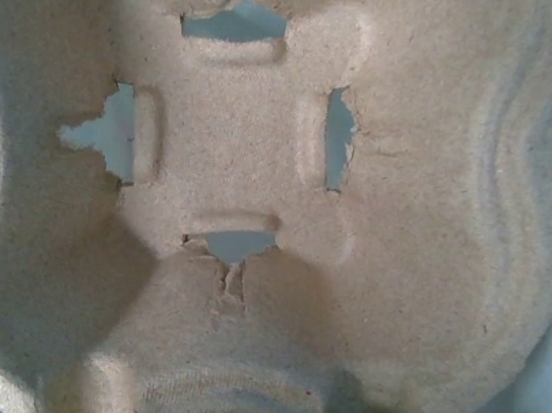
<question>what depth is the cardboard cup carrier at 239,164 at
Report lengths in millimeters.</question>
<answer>It's roughly 114 mm from the lens.</answer>
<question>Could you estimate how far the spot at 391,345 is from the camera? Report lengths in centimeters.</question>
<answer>Around 9.4 cm.</answer>
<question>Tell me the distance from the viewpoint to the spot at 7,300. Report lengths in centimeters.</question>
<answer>The spot at 7,300 sits about 8.2 cm away.</answer>
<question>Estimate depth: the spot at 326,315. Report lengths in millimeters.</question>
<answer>That's 102 mm.</answer>
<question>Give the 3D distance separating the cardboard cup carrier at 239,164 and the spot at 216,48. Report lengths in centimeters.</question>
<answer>My estimate is 2.4 cm.</answer>
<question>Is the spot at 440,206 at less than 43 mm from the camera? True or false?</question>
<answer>false</answer>
